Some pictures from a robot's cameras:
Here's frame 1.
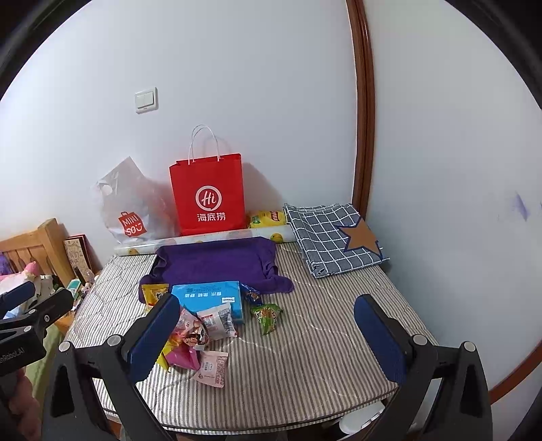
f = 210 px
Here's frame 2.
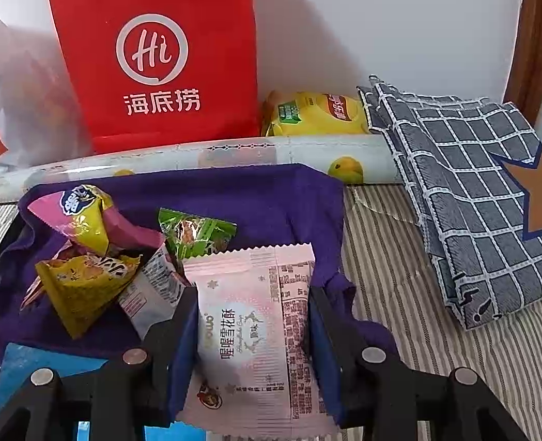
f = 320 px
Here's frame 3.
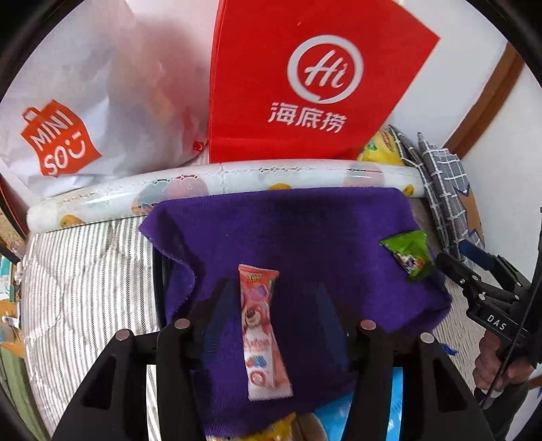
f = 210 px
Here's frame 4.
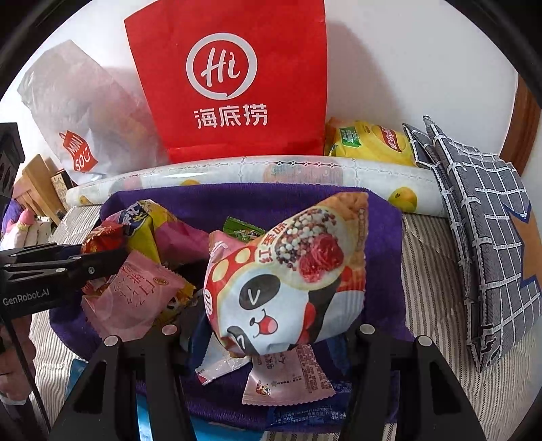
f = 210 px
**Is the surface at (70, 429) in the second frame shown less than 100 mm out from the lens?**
yes

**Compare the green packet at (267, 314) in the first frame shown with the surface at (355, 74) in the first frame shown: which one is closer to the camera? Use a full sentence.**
Of the two, the green packet at (267, 314) in the first frame shown and the surface at (355, 74) in the first frame shown, the one nearest the camera is the green packet at (267, 314) in the first frame shown.

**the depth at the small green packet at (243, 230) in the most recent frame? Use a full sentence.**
The distance from the camera to the small green packet at (243, 230) in the most recent frame comes out to 178 mm.

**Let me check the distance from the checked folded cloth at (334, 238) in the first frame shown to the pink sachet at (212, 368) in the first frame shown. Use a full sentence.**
The direct distance between the checked folded cloth at (334, 238) in the first frame shown and the pink sachet at (212, 368) in the first frame shown works out to 509 mm.

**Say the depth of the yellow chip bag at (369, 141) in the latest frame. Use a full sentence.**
From the lens, the yellow chip bag at (369, 141) in the latest frame is about 240 mm away.

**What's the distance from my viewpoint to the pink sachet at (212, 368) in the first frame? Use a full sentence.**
The distance between the lens and the pink sachet at (212, 368) in the first frame is 298 mm.

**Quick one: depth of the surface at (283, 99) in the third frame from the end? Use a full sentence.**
The camera depth at the surface at (283, 99) in the third frame from the end is 407 mm.

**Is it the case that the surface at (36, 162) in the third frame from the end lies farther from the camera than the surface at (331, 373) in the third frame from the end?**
yes

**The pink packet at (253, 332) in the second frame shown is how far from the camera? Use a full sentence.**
The range from the camera to the pink packet at (253, 332) in the second frame shown is 103 mm.

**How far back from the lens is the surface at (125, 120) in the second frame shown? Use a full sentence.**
The distance from the camera to the surface at (125, 120) in the second frame shown comes out to 349 mm.

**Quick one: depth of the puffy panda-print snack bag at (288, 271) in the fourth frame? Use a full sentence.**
The estimated depth of the puffy panda-print snack bag at (288, 271) in the fourth frame from the camera is 66 mm.

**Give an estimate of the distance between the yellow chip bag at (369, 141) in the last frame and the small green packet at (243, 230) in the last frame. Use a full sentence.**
Taking depth into account, the yellow chip bag at (369, 141) in the last frame and the small green packet at (243, 230) in the last frame are 213 mm apart.

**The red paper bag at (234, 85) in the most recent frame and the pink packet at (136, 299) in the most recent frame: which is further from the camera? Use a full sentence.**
Ranking the red paper bag at (234, 85) in the most recent frame and the pink packet at (136, 299) in the most recent frame by depth, the farther comes out as the red paper bag.

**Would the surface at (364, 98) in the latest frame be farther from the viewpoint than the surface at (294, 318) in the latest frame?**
yes

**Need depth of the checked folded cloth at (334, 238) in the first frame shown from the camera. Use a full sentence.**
The estimated depth of the checked folded cloth at (334, 238) in the first frame shown from the camera is 640 mm.

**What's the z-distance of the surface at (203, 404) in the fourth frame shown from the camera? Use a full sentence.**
From where the picture was taken, the surface at (203, 404) in the fourth frame shown is about 95 mm away.

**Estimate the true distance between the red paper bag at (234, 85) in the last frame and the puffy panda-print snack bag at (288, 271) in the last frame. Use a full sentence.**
The straight-line distance between the red paper bag at (234, 85) in the last frame and the puffy panda-print snack bag at (288, 271) in the last frame is 214 mm.

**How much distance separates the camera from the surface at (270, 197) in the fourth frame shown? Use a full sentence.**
Judging by eye, the surface at (270, 197) in the fourth frame shown is 213 mm from the camera.

